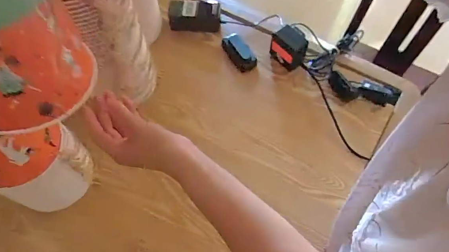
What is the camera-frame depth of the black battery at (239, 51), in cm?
75.7
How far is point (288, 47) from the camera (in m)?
0.69
